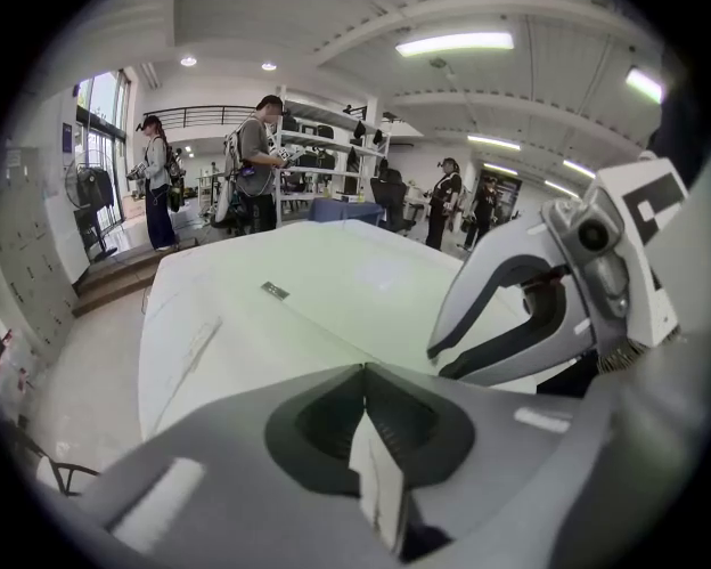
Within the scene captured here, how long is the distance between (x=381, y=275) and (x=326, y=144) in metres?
2.65

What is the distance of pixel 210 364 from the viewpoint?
0.474 ft

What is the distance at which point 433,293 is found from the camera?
304 millimetres

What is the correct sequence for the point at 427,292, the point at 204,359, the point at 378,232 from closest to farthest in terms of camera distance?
the point at 204,359
the point at 427,292
the point at 378,232

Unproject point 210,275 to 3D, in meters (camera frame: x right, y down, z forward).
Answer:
(-0.281, -0.017, 0.274)

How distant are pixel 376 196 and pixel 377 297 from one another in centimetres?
219.4

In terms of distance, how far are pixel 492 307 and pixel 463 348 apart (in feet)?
0.54

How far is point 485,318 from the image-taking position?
0.26m

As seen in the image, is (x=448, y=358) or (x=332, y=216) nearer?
(x=448, y=358)

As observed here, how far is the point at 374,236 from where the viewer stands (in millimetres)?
566

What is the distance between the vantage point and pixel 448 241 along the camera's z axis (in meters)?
3.57

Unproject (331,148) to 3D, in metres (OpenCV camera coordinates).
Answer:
(-0.399, -2.201, 2.334)

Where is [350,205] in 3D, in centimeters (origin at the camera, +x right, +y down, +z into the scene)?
(-5.6, -85.2, 175.4)

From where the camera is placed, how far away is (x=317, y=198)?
1.99m

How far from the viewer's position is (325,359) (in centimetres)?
17.7

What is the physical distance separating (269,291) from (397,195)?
6.609 ft

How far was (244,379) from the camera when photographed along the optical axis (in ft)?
0.47

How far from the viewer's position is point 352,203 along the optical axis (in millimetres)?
1875

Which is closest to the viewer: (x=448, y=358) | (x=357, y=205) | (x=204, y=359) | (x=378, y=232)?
(x=204, y=359)

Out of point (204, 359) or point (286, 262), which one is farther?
point (286, 262)

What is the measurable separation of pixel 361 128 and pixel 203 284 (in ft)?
9.79

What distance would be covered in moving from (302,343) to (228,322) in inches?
4.35

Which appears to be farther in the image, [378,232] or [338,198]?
[338,198]
